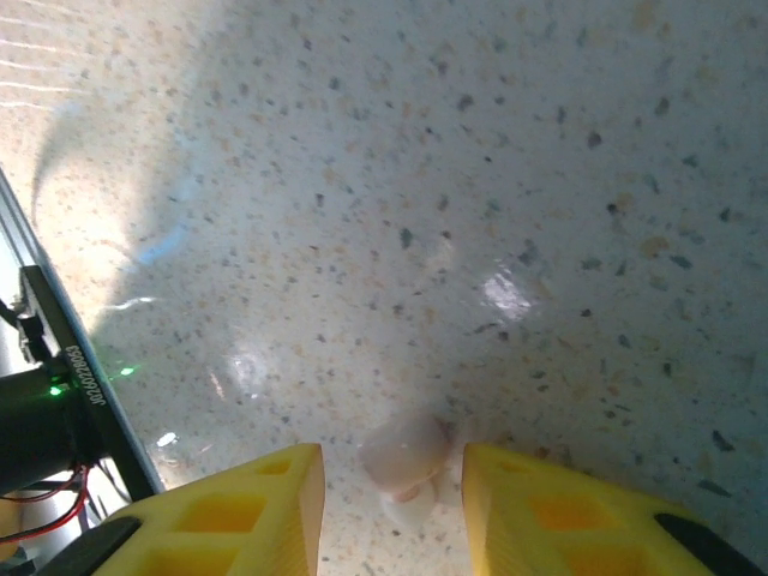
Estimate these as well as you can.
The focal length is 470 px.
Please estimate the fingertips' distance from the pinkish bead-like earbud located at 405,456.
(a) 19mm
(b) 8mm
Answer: (b) 8mm
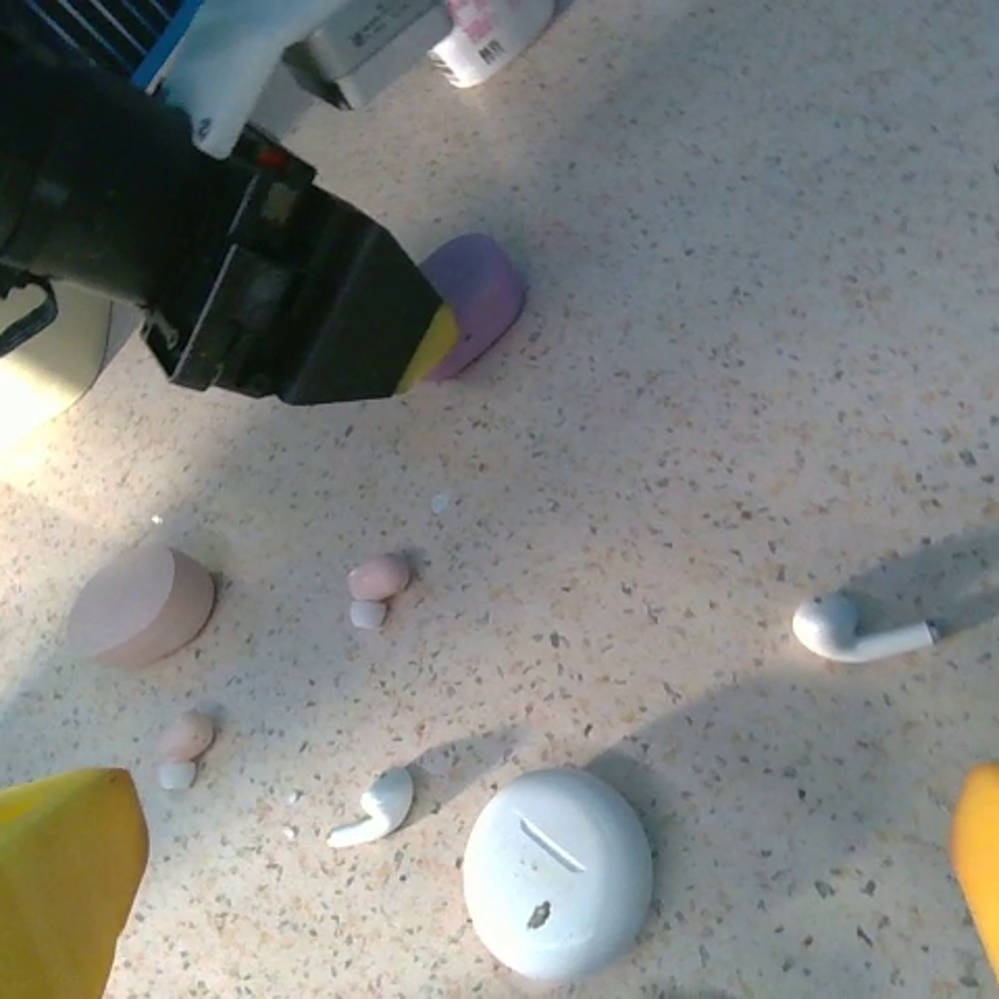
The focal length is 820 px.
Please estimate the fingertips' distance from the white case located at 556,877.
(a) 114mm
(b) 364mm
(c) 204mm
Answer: (a) 114mm
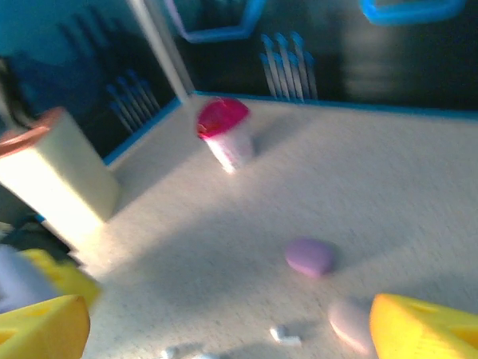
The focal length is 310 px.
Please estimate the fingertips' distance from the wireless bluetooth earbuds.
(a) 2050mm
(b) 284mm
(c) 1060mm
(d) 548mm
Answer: (b) 284mm
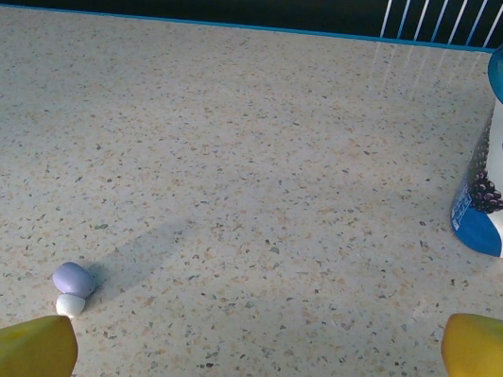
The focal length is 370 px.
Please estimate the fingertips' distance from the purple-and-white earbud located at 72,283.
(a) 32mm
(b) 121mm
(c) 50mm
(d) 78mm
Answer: (b) 121mm
